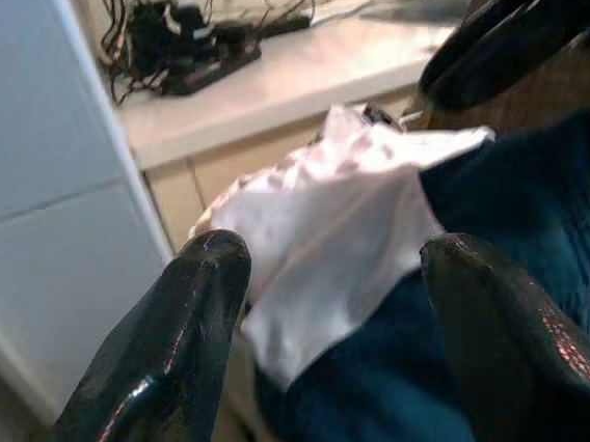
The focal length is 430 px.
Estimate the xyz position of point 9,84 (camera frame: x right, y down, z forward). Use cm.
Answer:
(-16.2, -7.8, 23.6)

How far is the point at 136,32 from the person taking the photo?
2.459 ft

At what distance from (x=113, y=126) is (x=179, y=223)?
0.320 metres

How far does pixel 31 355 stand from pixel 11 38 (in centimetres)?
22.1

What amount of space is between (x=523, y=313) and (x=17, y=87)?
276 mm

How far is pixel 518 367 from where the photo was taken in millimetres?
64

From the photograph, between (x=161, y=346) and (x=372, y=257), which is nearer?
(x=161, y=346)

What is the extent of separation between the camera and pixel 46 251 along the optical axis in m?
0.288

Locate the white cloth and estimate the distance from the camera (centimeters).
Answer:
[327,221], 29.6 centimeters

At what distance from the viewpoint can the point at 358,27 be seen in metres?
0.861

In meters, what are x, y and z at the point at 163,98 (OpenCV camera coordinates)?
(-0.207, -0.194, 0.660)

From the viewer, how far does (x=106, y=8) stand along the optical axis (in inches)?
30.65

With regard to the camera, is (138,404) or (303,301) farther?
(303,301)

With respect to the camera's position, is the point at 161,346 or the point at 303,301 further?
the point at 303,301

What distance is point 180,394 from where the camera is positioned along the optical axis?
0.063 metres

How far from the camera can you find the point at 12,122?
24.5cm

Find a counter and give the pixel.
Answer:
(305, 70)

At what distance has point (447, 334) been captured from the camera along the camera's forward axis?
92 mm

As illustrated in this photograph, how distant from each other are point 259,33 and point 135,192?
27.39 inches
